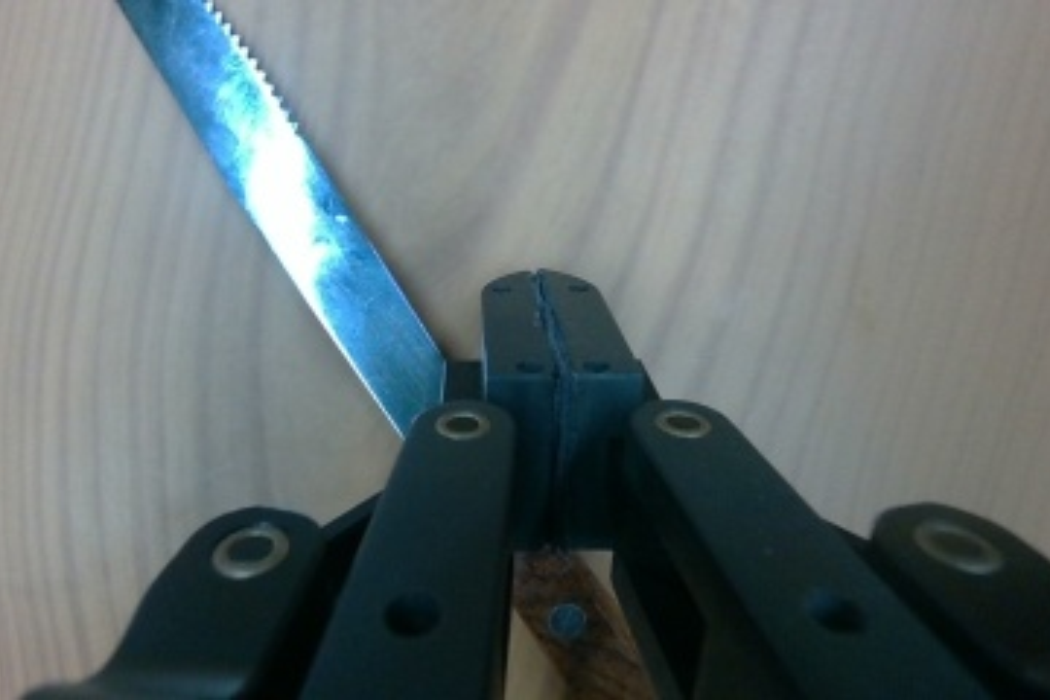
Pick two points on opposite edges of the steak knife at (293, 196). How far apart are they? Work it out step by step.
Actual size ≈ 1.5 cm
Edge pixels: (254, 222), (327, 175)
Apparent size = √((327 - 254)² + (222 - 175)²) = 87 px
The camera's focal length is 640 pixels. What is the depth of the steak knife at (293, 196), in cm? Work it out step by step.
Distance = focal length · actual size / apparent size = 640 · 1.5 / 87 = 11.0 cm
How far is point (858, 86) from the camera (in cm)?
10.6
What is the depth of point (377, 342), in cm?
11.0
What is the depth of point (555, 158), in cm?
10.8
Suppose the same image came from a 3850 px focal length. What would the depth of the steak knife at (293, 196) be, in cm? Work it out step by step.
Distance = focal length · actual size / apparent size = 3850 · 1.5 / 87 = 66.4 cm
